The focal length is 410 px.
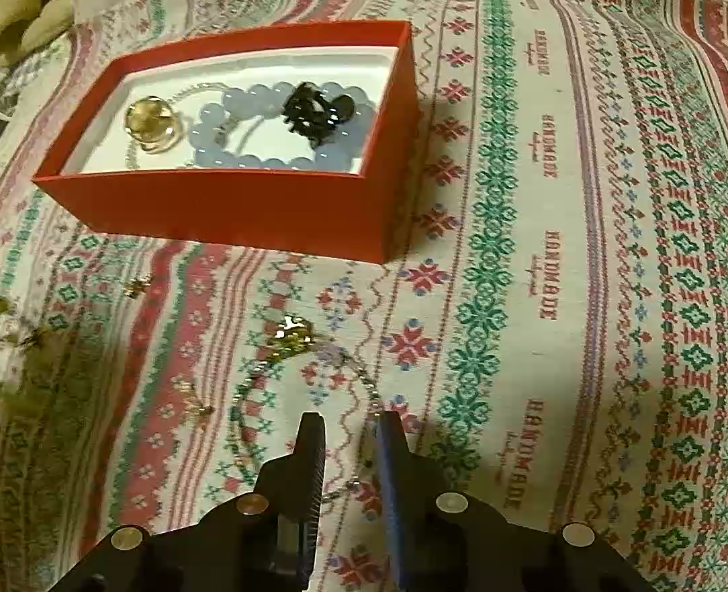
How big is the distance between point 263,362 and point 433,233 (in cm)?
8.7

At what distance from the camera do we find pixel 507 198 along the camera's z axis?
6.67 inches

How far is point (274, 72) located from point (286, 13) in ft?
0.463

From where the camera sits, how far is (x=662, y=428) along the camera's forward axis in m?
0.119

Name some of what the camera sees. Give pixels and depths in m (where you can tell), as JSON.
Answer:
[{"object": "patterned cloth", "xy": [653, 250], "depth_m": 0.144}, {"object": "thin chain", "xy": [199, 88]}, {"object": "gold clasp", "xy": [293, 344], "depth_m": 0.161}]

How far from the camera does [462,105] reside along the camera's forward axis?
0.194 meters

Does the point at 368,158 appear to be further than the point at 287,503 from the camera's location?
Yes

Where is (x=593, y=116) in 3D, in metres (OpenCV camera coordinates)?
(0.116, -0.092, 0.173)

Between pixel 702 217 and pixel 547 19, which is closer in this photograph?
pixel 702 217

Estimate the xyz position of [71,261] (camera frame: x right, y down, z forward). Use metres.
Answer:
(-0.170, -0.023, 0.198)

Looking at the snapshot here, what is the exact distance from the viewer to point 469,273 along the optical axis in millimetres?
157

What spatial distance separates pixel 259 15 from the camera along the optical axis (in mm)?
272

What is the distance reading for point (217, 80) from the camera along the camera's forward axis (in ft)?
0.598

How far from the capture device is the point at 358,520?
0.132m

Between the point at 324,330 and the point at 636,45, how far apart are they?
0.253 m

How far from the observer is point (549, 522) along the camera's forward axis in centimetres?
11.9

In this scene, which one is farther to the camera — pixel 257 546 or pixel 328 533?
pixel 328 533

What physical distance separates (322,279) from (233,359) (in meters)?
0.050
